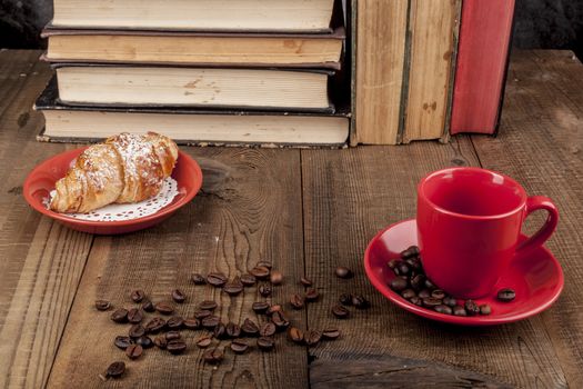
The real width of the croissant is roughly 4.4 centimetres.
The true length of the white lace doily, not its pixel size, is 9.0 centimetres.
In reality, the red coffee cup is 7.2 centimetres wide.
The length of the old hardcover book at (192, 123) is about 24.4 centimetres.
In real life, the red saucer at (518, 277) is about 12.1 centimetres long.
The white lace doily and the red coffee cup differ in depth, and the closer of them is the red coffee cup.
